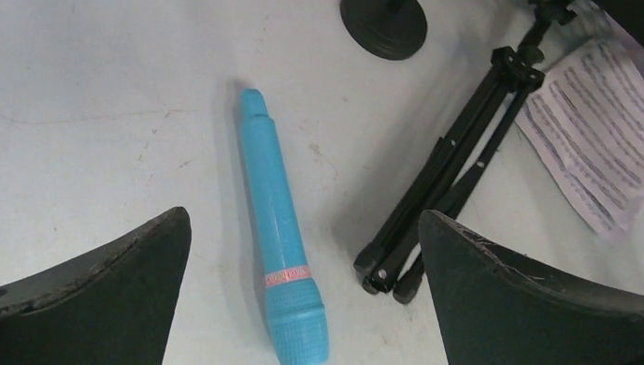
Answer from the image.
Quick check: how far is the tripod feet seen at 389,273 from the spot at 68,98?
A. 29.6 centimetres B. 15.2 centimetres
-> A
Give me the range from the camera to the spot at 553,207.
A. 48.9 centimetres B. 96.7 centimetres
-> A
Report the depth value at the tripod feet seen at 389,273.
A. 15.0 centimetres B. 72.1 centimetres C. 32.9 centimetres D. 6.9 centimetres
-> C
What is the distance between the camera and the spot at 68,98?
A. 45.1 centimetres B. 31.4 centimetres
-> B
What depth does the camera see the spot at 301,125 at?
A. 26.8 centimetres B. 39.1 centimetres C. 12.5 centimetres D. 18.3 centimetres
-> B
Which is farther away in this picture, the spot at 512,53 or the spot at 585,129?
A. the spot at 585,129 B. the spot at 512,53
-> A
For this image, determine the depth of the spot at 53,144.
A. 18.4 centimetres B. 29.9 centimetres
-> B
